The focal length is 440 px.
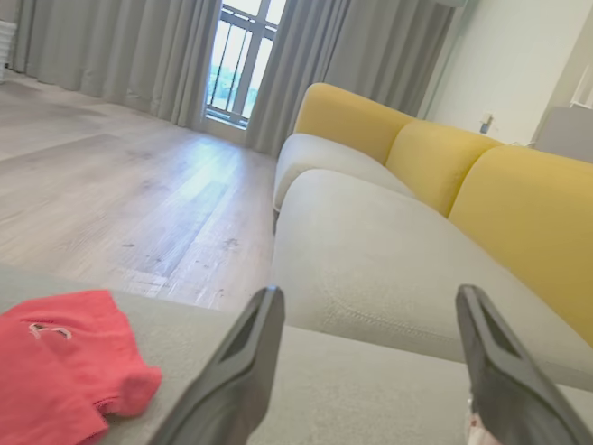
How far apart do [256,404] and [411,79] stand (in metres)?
3.790

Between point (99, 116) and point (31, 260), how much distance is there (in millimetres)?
2065

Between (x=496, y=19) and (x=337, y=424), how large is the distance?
291.9cm

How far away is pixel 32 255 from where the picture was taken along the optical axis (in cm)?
115.8

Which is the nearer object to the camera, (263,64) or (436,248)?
(436,248)

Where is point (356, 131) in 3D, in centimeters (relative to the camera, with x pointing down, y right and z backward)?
(-56.4, 38.1, -277.9)

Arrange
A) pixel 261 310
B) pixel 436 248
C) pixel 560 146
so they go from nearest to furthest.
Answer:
1. pixel 261 310
2. pixel 436 248
3. pixel 560 146

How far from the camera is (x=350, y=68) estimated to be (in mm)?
3538

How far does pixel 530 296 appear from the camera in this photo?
0.869 m

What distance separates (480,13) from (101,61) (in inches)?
105.64

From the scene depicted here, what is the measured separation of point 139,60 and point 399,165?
2.166 m

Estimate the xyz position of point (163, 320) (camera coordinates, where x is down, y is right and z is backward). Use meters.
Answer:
(0.082, -0.108, -0.378)

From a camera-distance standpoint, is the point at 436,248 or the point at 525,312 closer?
the point at 525,312

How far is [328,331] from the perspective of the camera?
0.594 metres

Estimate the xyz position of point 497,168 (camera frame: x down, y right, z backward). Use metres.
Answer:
(-0.185, 0.671, -1.415)

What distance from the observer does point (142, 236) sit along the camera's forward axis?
1455 mm

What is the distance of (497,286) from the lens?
2.695ft

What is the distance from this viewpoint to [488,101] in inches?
91.81

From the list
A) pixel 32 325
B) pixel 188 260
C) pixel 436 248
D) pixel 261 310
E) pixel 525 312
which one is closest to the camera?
pixel 261 310

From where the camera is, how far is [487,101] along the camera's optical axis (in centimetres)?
235.5

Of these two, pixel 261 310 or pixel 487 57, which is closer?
pixel 261 310

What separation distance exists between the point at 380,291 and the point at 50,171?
60.86 inches

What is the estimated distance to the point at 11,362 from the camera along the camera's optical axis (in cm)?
21.6
